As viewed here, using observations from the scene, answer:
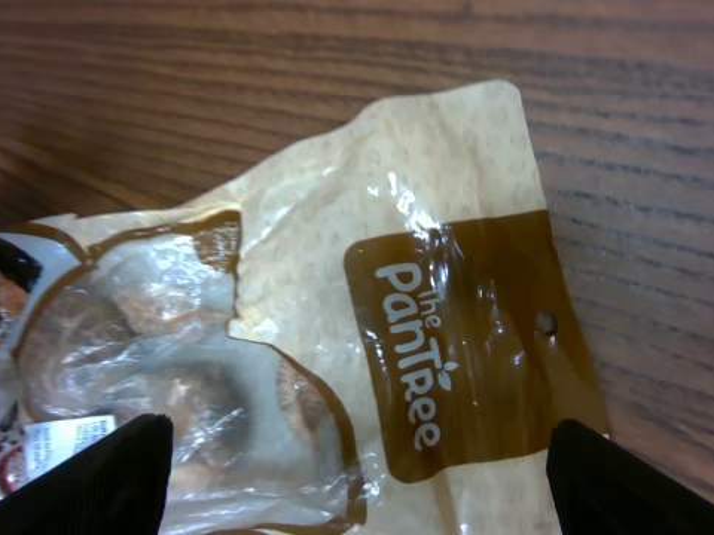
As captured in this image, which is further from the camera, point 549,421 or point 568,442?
point 549,421

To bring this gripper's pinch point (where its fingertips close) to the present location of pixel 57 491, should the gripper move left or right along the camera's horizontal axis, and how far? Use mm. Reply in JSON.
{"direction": "left", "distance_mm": 41}

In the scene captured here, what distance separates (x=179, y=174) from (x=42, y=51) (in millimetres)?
101

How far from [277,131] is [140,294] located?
0.077 m

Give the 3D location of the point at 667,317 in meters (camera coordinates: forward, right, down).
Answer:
(0.139, 0.091, 0.015)

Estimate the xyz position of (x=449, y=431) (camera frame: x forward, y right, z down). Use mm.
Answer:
(133, 26, 45)

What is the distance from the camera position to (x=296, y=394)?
0.472ft

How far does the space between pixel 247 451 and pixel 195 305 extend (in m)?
0.051

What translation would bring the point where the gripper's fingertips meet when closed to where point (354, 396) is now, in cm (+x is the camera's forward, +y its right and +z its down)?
(4.1, -0.2, 0.2)

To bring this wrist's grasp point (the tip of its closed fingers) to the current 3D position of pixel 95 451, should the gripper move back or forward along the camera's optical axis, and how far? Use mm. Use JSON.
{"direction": "back", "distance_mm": 19}

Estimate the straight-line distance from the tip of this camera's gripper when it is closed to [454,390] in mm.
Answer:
47

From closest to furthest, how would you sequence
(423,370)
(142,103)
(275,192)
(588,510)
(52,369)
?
(588,510) < (423,370) < (275,192) < (52,369) < (142,103)

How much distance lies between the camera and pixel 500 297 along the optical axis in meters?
0.139

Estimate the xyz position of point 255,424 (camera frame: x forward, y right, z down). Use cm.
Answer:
(15.0, -3.1, 4.9)

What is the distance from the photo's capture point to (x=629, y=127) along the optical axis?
14.3 cm

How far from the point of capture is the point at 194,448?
0.512 feet

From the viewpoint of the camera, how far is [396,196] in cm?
14.2

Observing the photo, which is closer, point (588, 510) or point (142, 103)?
point (588, 510)

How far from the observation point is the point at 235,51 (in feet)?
0.620

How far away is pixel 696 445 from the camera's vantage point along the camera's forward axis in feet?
0.444

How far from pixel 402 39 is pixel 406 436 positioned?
13.1 cm

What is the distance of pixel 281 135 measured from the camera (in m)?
0.181

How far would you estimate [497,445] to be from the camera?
132mm

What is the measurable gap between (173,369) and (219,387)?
0.020 meters

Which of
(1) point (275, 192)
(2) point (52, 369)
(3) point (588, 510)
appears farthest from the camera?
(2) point (52, 369)

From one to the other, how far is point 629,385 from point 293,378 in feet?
0.328

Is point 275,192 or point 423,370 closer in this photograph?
point 423,370
